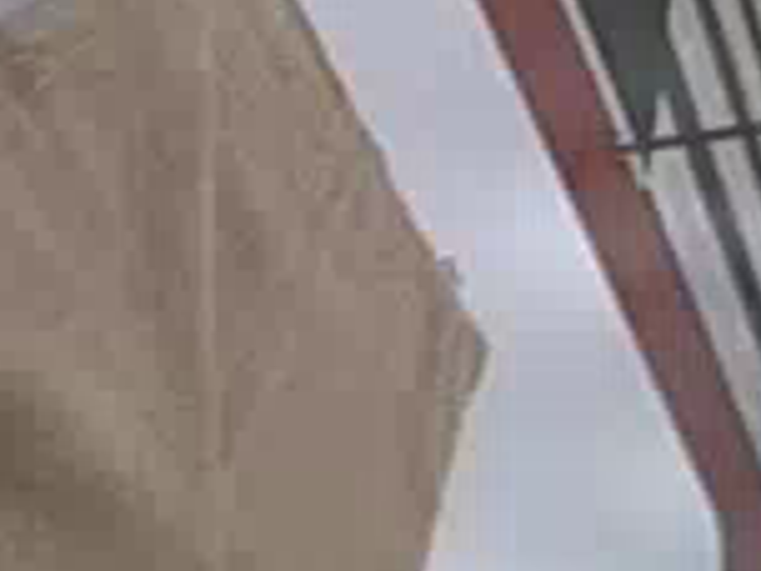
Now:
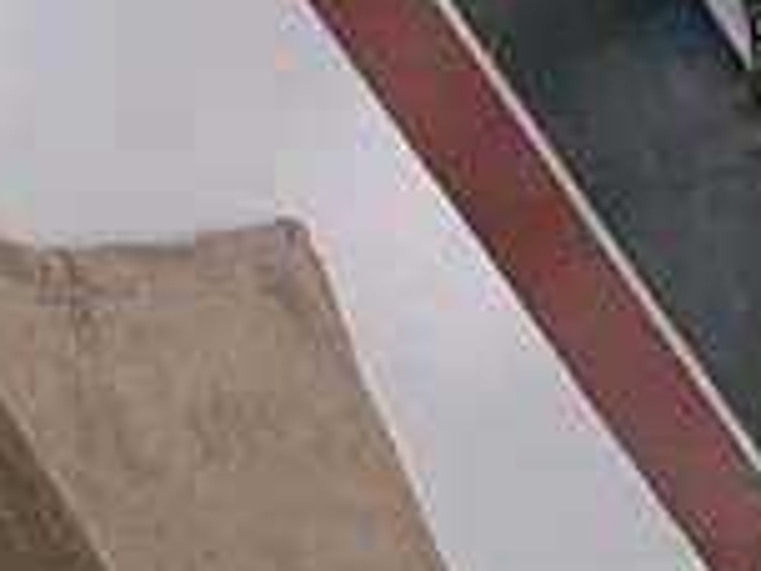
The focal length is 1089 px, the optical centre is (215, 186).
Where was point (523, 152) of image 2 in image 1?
out of view
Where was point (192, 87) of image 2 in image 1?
out of view
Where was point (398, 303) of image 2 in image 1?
out of view
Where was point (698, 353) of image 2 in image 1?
out of view
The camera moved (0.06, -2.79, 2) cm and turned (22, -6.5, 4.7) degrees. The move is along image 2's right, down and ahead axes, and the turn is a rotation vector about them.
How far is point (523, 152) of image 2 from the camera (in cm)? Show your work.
Match in image 1: out of view, so can't triangulate
Depth ~ 308.7 cm
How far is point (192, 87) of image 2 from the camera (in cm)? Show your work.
Match in image 1: out of view, so can't triangulate
Depth ~ 45.9 cm
